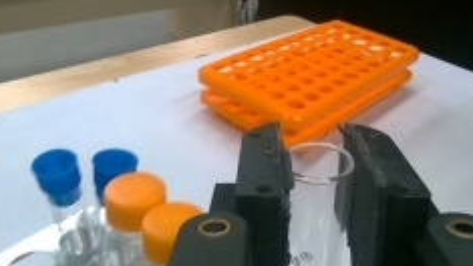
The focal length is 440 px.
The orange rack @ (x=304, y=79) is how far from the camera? Its depth is about 421 mm.
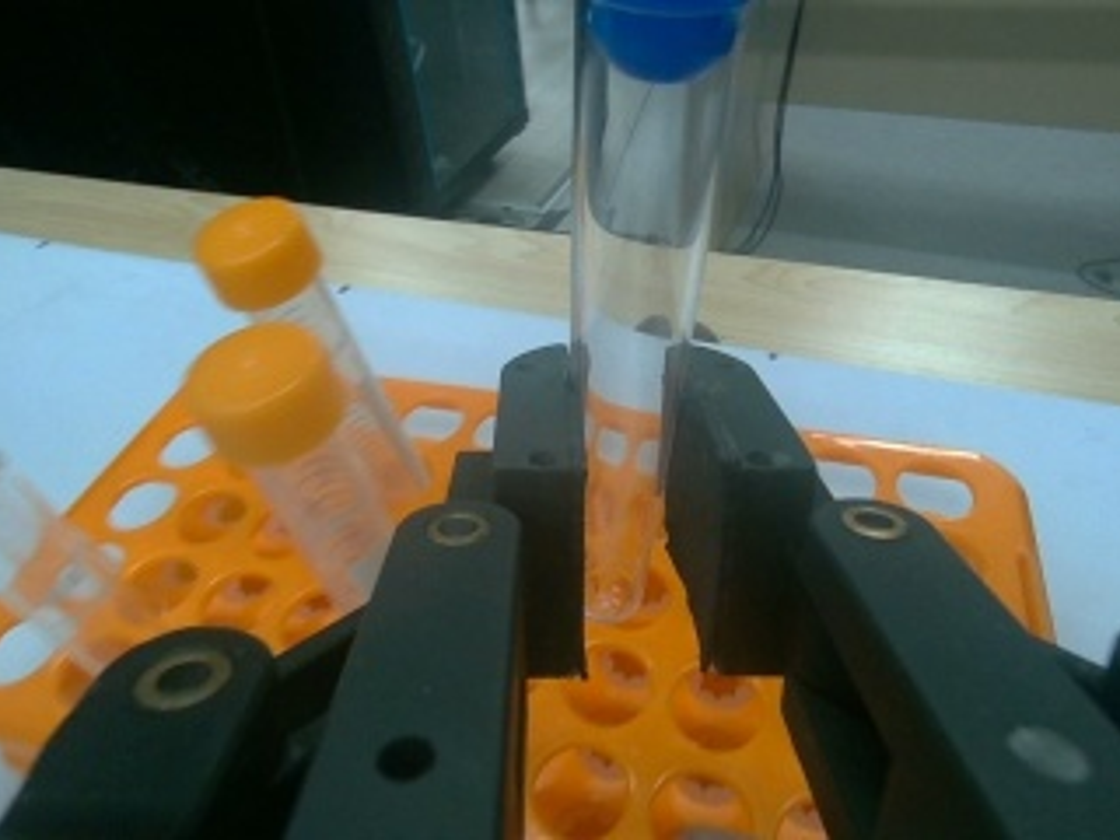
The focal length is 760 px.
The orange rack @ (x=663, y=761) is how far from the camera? Its depth is about 146 mm.
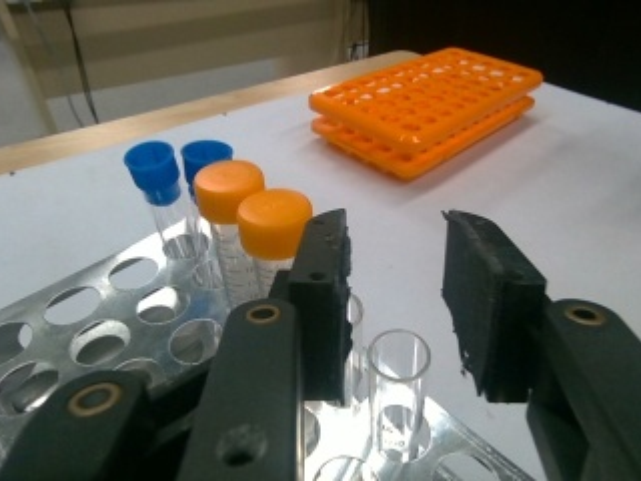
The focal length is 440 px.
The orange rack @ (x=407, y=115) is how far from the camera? Its depth is about 383 mm.
